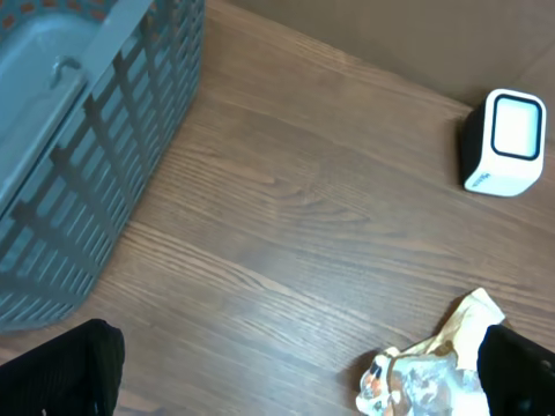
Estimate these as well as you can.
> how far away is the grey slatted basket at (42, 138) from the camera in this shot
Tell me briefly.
The depth is 0.180 metres.
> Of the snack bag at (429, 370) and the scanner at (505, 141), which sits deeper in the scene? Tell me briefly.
That's the scanner.
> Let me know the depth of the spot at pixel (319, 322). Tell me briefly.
Depth: 0.430 metres.
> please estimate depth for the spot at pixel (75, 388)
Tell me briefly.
Estimated at 0.083 metres.
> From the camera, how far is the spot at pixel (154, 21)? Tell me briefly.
Estimated at 0.261 metres.
